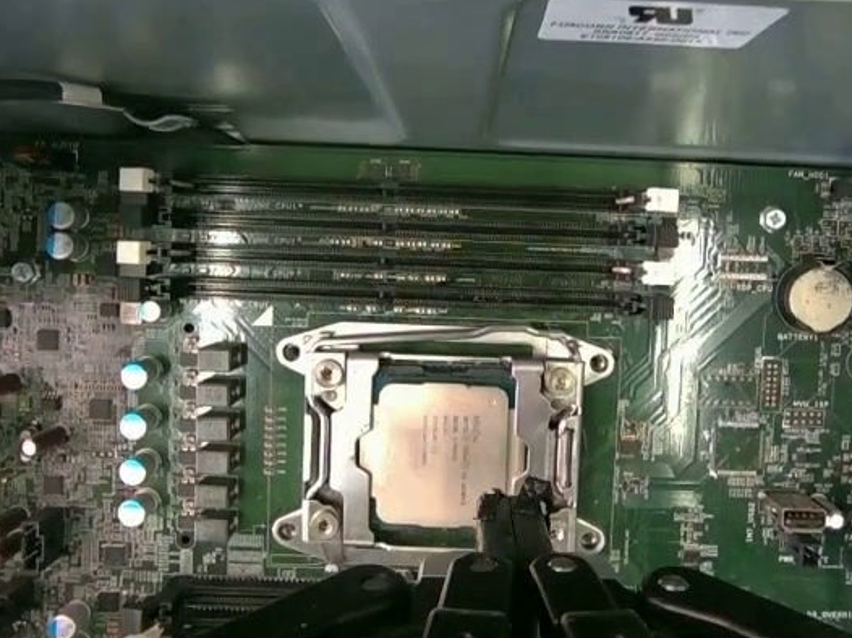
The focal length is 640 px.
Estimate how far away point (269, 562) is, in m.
0.202
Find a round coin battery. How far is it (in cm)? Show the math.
Position in the image: (813, 298)
Edge pixels: (788, 269), (843, 324)
Apparent size = √((843 - 788)² + (324 - 269)²) = 78 px
Physical size ≈ 2.4 cm
Depth = focal length · physical size / apparent size = 640 · 2.4 / 78 = 19.7 cm
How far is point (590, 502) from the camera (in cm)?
20.3
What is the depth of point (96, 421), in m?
0.199
